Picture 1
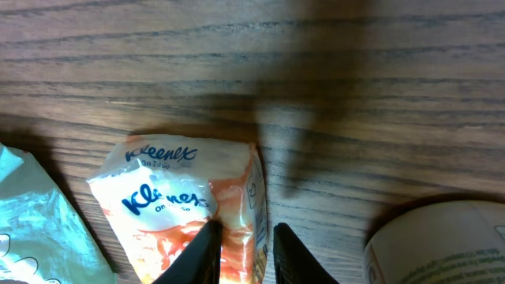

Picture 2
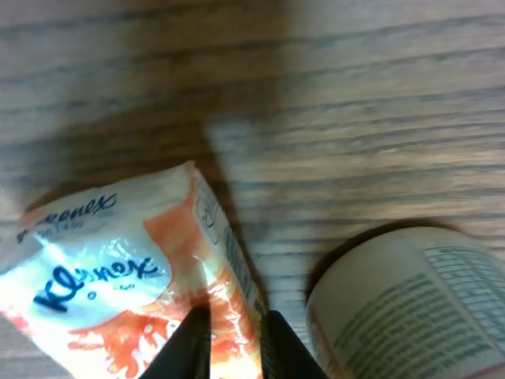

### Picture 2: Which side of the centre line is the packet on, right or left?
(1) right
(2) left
2

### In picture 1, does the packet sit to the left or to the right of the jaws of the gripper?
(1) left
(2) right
1

